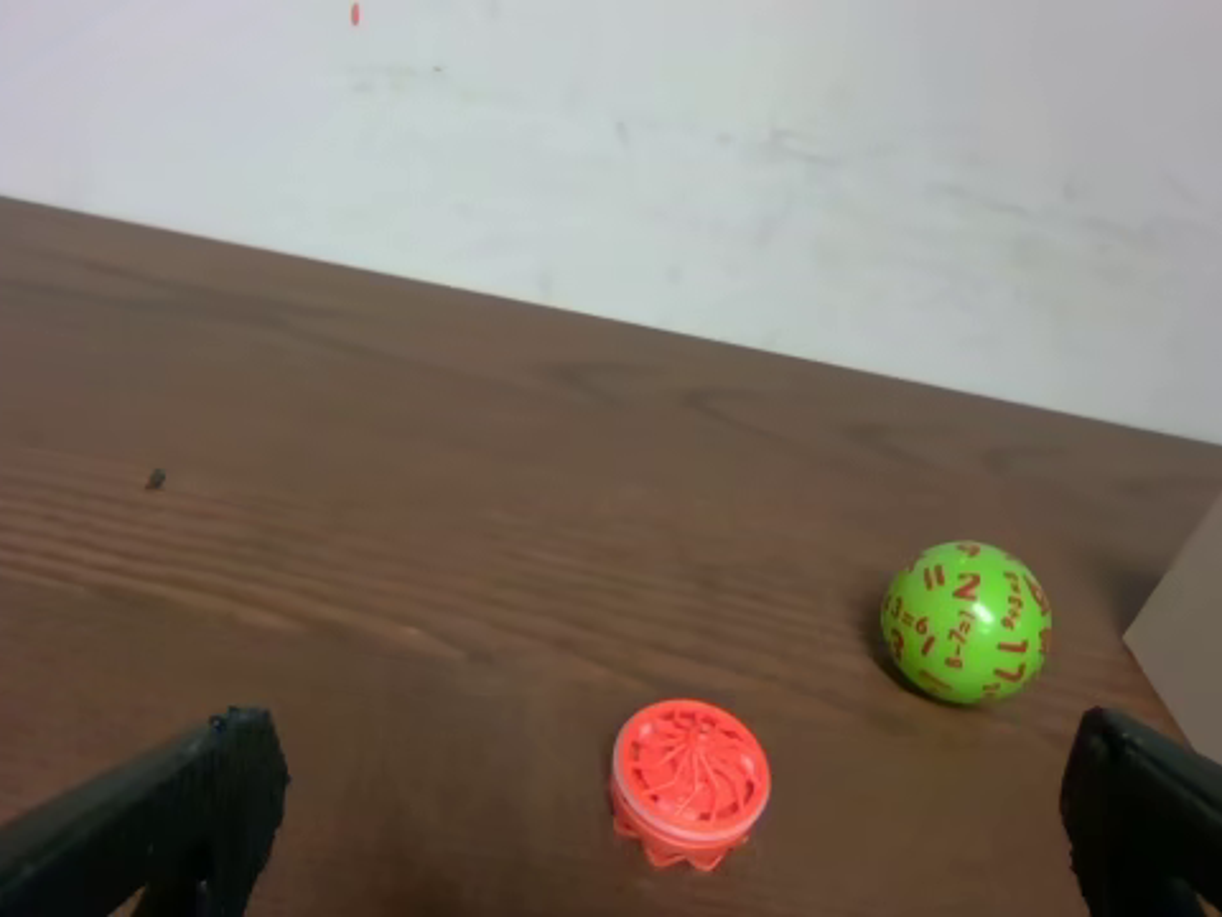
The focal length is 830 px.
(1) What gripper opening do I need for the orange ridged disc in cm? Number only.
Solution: 5.2
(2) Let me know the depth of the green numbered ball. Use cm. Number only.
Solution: 31.6
